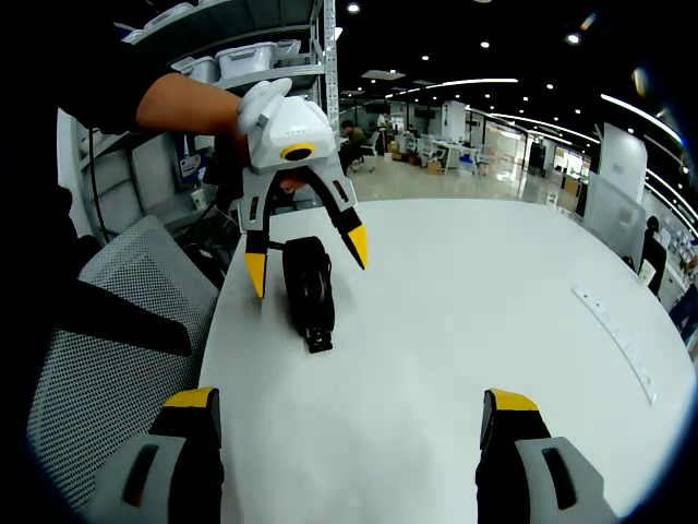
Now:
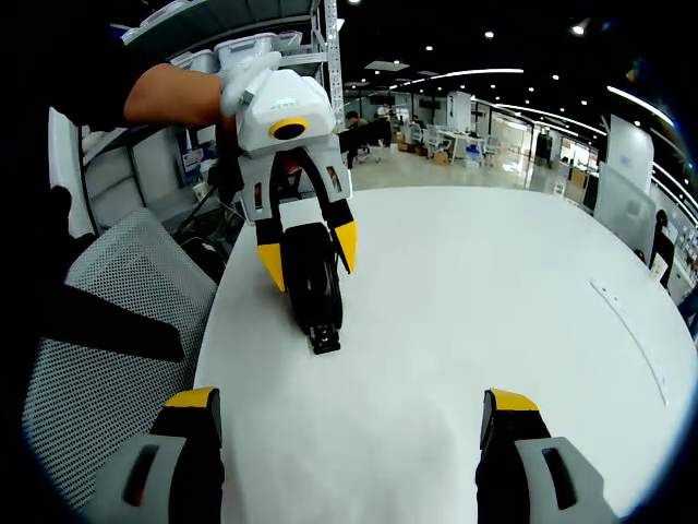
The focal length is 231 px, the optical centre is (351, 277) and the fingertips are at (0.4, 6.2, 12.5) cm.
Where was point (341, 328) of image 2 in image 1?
[334, 330]
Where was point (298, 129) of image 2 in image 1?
[306, 152]
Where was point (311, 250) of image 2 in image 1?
[308, 260]
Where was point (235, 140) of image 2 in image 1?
[246, 157]
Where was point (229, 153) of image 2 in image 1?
[232, 165]
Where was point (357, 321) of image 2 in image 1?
[350, 325]
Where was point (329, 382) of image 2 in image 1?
[325, 382]
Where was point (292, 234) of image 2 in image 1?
[291, 245]
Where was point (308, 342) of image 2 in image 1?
[303, 342]
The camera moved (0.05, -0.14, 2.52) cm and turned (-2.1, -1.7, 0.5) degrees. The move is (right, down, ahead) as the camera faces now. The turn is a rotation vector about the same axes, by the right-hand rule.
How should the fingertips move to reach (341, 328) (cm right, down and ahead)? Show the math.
Match in image 1: (334, 330)
Lens distortion: small
Corrected for the turn = (334, 330) rotated by (2.1, 1.7, -0.5) degrees = (341, 321)
Shift in y = 321 − 328 = -7 px, too small to triangulate
Depth ≈ 21.5 cm
Right of the camera = (x − centre x) × depth / focal length = (341 − 351) × 21.5 / 231 = -0.9 cm
Down from the camera = (y − centre y) × depth / focal length = (328 − 277) × 21.5 / 231 = 4.7 cm
Offset = (right, down, depth) − fingertips = (-0.9, 4.7, 21.5) − (0.4, 6.2, 12.5) = (-1.3, -1.5, 9.0) cm
Would the fingertips close on that exact spot? no
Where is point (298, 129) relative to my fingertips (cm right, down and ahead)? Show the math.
Match in image 1: (306, 152)
Lens distortion: too large to triangulate
Depth ≈ 13.5 cm
Right of the camera ≈ -3.7 cm
Down from the camera ≈ -10.4 cm
Offset = (right, down, depth) − fingertips = (-3.7, -10.4, 13.5) − (0.4, 6.2, 12.5) = (-4.1, -16.6, 1.0) cm
Would the fingertips close on that exact spot? no
